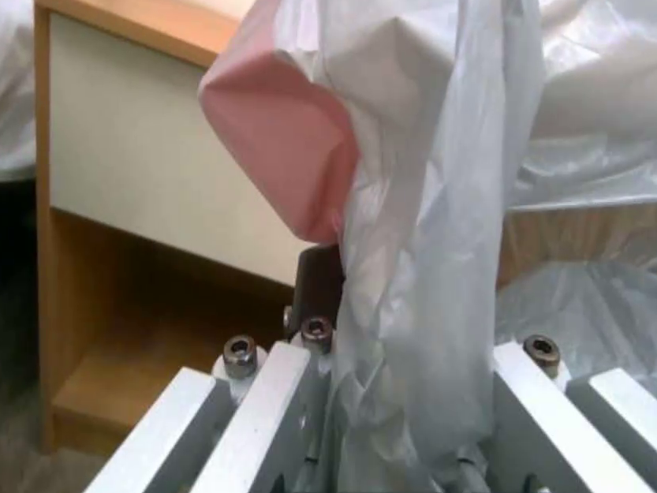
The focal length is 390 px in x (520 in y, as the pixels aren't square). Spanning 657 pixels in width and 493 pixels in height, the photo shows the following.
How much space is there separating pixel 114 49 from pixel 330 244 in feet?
1.001

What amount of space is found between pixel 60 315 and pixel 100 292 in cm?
8.7

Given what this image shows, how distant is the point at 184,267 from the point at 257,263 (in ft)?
1.299

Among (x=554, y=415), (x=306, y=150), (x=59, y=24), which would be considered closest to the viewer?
(x=554, y=415)

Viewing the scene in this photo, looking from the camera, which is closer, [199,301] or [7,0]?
[7,0]

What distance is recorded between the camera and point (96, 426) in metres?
0.495

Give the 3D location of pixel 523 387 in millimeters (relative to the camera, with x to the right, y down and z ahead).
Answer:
(39, 21, 78)

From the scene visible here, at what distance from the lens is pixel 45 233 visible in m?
0.402

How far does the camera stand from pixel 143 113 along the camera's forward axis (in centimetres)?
35.4

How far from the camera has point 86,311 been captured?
518 millimetres

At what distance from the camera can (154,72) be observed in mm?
341

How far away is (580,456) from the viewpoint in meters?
0.064

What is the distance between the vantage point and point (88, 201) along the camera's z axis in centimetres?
38.7

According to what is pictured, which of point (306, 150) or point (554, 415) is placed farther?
point (306, 150)

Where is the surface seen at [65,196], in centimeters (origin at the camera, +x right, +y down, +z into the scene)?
(-26.5, -3.8, 38.6)

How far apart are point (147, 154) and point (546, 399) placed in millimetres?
375

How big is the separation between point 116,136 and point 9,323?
0.421 m

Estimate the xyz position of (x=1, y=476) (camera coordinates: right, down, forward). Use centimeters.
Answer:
(-39.2, 20.6, 46.6)

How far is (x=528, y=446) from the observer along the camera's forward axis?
0.074 m

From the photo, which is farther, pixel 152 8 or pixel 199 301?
pixel 199 301

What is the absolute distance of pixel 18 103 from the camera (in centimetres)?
40.0

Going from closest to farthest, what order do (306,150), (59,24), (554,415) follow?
1. (554,415)
2. (306,150)
3. (59,24)

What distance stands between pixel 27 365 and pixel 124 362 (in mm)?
149
